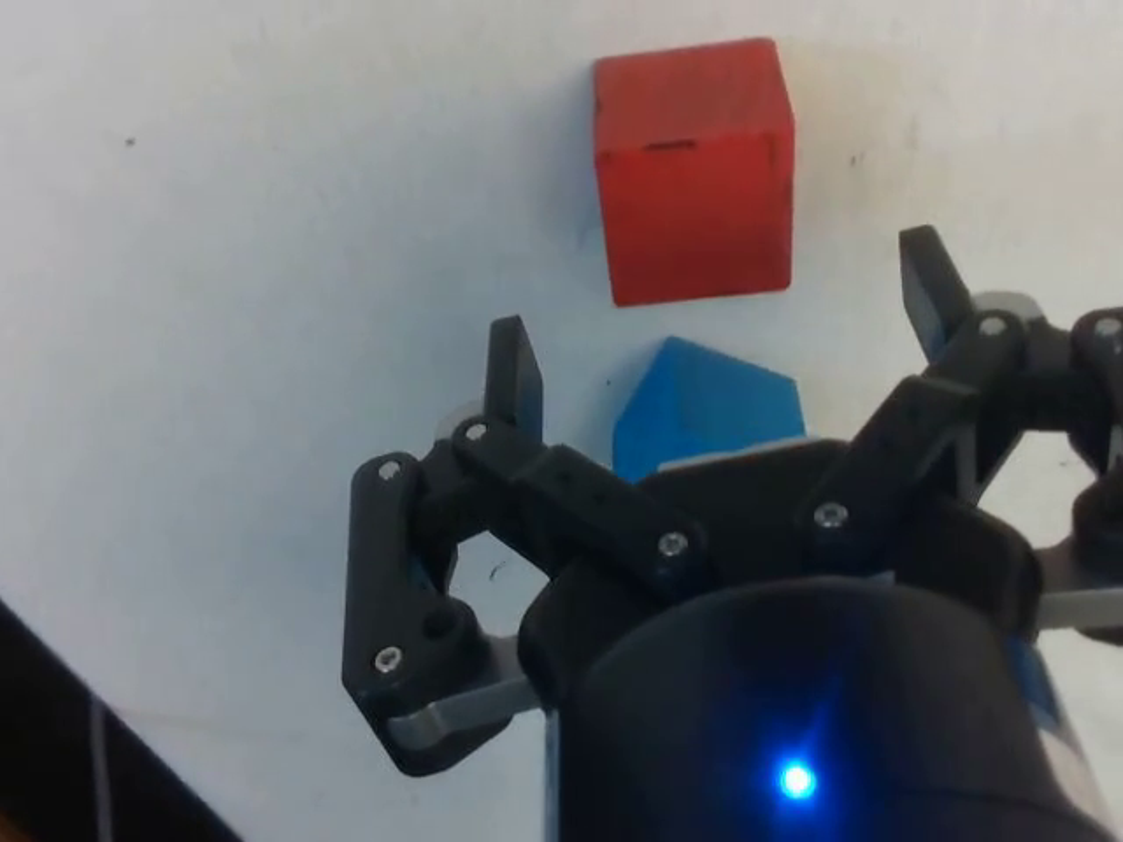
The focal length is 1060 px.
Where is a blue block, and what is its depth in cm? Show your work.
Pixel: (709, 409)
Endpoints: (615, 419), (782, 374)
Size in pixels = sqrt((782 - 615)**2 + (419 - 374)**2) = 173 px
Actual size ~ 6.1 cm
Distance from the camera = focal length * actual size / size in pixels = 1060 * 6.1 / 173 = 37.4 cm
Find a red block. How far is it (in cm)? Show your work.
Pixel: (693, 167)
Endpoints: (684, 48), (710, 297)
Size in pixels = sqrt((710 - 684)**2 + (297 - 48)**2) = 250 px
Actual size ~ 6.7 cm
Distance from the camera = focal length * actual size / size in pixels = 1060 * 6.7 / 250 = 28.4 cm
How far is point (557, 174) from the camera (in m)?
0.321
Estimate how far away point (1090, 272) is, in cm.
34.1
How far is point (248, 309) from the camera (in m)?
0.361
